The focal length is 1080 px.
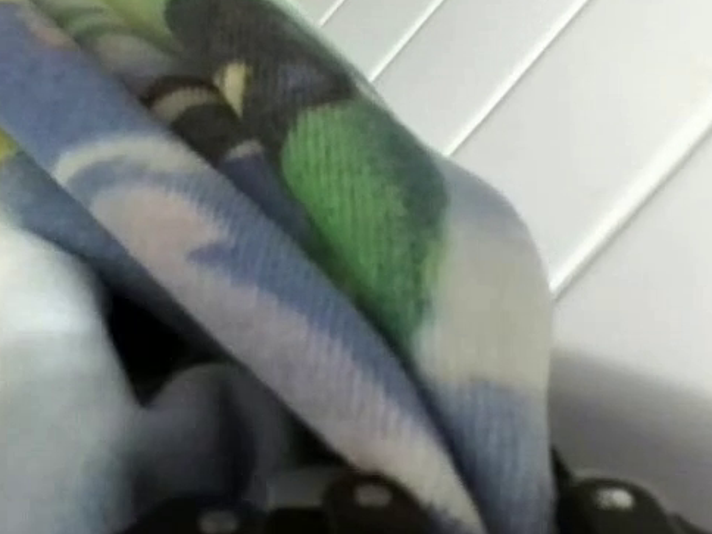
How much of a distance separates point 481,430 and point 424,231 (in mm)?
27

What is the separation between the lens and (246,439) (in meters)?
0.143

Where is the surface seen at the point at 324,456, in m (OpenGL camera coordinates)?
(-0.004, -0.025, -0.138)

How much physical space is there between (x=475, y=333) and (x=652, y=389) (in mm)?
80

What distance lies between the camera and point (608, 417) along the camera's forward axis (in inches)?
8.23

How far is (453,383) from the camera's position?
0.446ft

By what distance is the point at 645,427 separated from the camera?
0.662ft

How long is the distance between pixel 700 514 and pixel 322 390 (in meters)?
0.084

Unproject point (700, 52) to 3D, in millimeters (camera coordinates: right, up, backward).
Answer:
(79, 49, -263)

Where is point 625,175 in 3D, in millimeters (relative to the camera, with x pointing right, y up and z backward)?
(60, 20, -252)

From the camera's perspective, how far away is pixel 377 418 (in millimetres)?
131

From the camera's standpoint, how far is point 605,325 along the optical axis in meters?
0.225

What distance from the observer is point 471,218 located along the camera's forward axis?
0.145m

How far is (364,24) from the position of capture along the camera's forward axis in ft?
1.347

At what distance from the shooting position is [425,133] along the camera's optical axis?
32.5 cm
